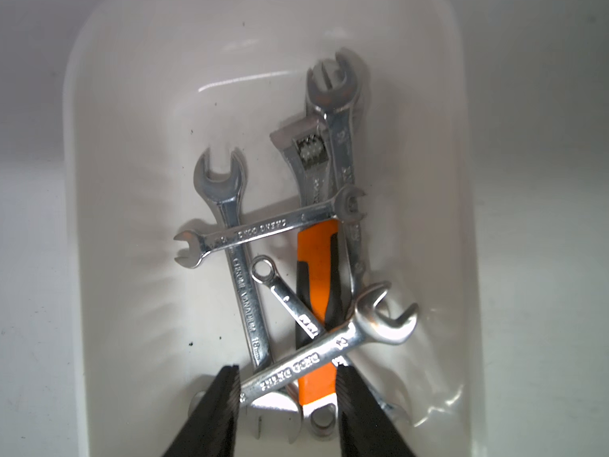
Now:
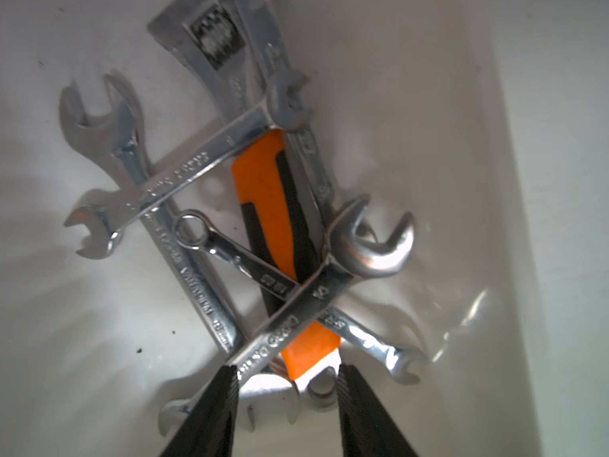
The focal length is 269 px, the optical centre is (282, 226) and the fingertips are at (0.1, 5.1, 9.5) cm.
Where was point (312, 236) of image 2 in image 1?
[343, 298]
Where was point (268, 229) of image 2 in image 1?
[313, 284]
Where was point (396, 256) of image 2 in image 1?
[401, 332]
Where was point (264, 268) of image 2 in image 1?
[304, 310]
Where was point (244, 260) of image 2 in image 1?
[292, 300]
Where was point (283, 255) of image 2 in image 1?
[319, 305]
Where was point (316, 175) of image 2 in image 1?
[355, 256]
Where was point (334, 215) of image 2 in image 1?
[363, 289]
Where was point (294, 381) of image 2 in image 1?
[301, 406]
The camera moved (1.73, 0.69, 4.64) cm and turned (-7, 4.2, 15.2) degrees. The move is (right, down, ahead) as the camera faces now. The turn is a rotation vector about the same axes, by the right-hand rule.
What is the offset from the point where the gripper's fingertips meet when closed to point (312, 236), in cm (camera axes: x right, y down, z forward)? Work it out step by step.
Match in image 1: (343, 298)
Lens distortion: small, but non-square pixels can throw off triangulation
Depth ≈ 11.5 cm
Right of the camera = (x - centre x) × depth / focal length = (312 - 282) × 11.5 / 269 = 1.3 cm
Down from the camera = (y - centre y) × depth / focal length = (236 - 226) × 11.5 / 269 = 0.4 cm
Offset = (right, down, depth) - fingertips = (1.3, 0.4, 11.5) - (0.1, 5.1, 9.5) = (1.2, -4.7, 2.0) cm
Is that point where the fingertips would close? no
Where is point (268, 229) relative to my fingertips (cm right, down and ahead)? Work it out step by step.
Match in image 1: (313, 284)
Lens distortion: small
With the camera's turn undone = (313, 284) rotated by (7, -4.2, -15.2) degrees = (302, 243)
Parallax in x = 302 - 268 = 34 px
Pixels from centre = 302 - 282 = 20 px
Depth = (focal length × move right - pixels from centre × move ahead) / parallax = (269 × 1.73 - 20 × 4.64) / 34 = (465.37 - 92.8) / 34 = 372.57 / 34 = 11.0 cm
Right of the camera = (x - centre x) × depth / focal length = (268 - 282) × 11.0 / 269 = -0.6 cm
Down from the camera = (y - centre y) × depth / focal length = (229 - 226) × 11.0 / 269 = 0.1 cm
Offset = (right, down, depth) - fingertips = (-0.6, 0.1, 11.0) - (0.1, 5.1, 9.5) = (-0.7, -5.0, 1.5) cm
Is that point where the fingertips would close? no
